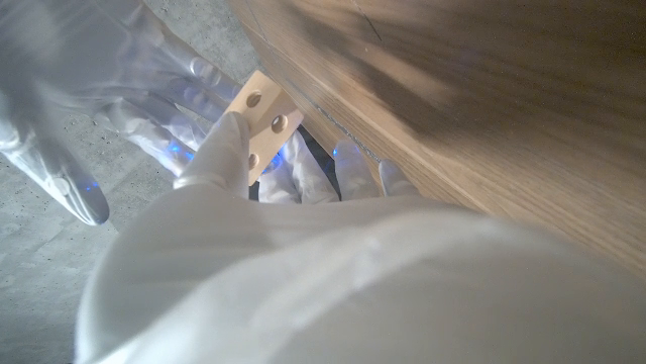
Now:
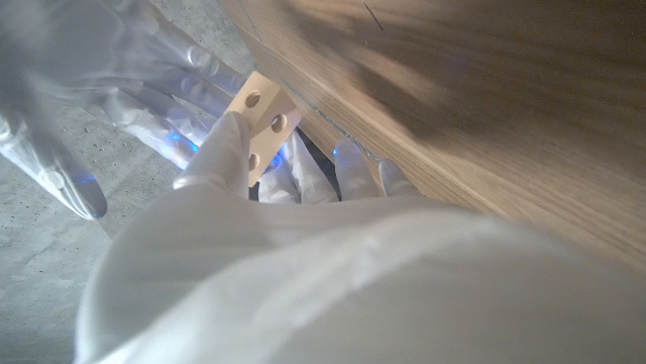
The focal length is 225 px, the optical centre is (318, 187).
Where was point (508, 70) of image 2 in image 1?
[487, 82]
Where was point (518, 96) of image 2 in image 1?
[497, 106]
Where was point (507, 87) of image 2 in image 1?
[487, 97]
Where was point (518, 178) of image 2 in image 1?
[500, 179]
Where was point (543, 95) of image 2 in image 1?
[517, 106]
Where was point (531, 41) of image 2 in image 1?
[505, 60]
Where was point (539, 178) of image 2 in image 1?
[517, 179]
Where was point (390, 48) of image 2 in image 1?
[386, 55]
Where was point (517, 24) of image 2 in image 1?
[493, 44]
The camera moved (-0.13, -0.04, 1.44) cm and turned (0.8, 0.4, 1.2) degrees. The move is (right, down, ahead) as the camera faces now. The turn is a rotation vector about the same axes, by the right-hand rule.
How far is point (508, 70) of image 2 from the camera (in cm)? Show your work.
Same point in image 1: (487, 82)
Lens distortion: small, but non-square pixels can throw off triangulation
Depth ≈ 10.5 cm
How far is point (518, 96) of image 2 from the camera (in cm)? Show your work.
Same point in image 1: (497, 106)
Lens distortion: small, but non-square pixels can throw off triangulation
Depth ≈ 10.8 cm
